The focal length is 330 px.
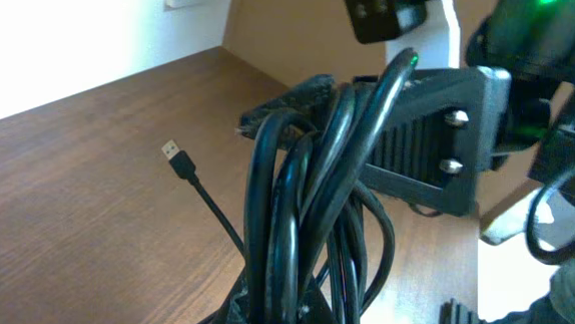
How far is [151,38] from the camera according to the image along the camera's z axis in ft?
2.25

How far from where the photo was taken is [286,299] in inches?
2.75

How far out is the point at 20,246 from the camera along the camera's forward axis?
380 millimetres

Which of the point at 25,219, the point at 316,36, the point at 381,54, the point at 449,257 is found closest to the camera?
the point at 25,219

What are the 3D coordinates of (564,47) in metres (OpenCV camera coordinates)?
(0.163, -0.067, 0.193)

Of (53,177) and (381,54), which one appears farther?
(381,54)

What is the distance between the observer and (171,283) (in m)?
0.41

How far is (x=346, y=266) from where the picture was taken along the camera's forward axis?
0.11 meters

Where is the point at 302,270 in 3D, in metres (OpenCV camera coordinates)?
(0.003, 0.026, 0.077)

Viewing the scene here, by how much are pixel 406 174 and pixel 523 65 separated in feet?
0.42

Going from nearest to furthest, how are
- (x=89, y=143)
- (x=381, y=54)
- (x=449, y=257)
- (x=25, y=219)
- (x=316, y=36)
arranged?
1. (x=25, y=219)
2. (x=89, y=143)
3. (x=449, y=257)
4. (x=381, y=54)
5. (x=316, y=36)

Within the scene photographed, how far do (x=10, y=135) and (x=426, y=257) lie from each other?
0.72m

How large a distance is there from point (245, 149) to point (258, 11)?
413mm

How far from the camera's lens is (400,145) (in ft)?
0.47

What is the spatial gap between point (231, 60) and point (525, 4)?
0.77 meters

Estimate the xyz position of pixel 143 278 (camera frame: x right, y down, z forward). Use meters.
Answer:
(-0.181, 0.146, 0.402)

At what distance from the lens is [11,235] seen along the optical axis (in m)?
0.39

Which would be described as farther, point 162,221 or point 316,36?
point 316,36

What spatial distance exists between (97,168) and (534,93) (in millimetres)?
539

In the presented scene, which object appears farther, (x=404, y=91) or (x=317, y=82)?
(x=317, y=82)

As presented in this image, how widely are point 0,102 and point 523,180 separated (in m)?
0.99

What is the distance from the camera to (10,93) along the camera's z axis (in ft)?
1.61

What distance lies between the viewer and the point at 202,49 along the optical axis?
0.86 metres
